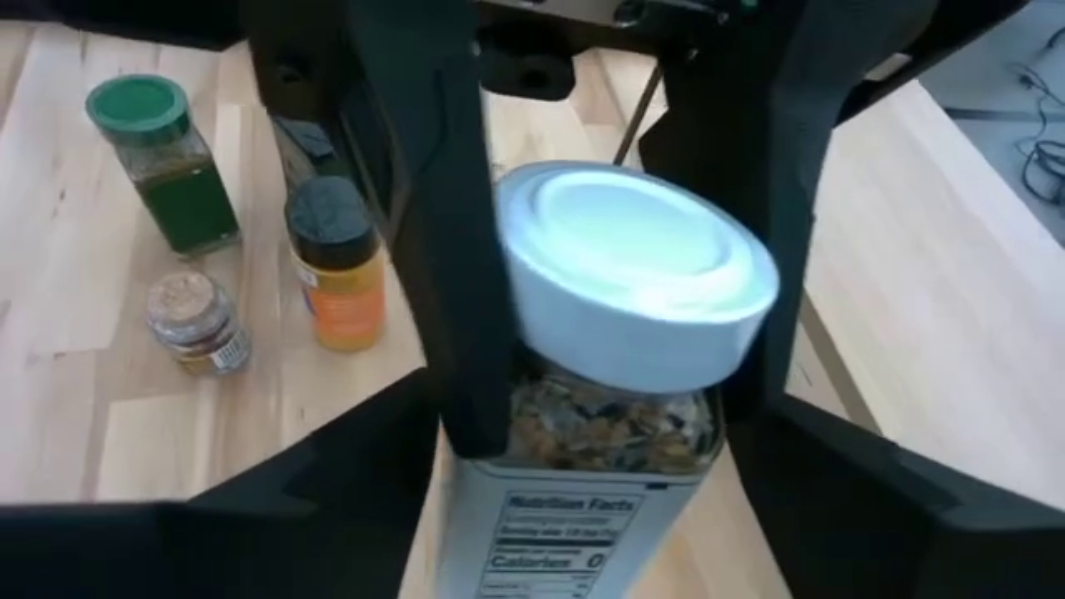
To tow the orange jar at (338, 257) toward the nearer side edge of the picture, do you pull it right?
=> no
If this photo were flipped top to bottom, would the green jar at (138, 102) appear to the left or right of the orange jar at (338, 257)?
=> left
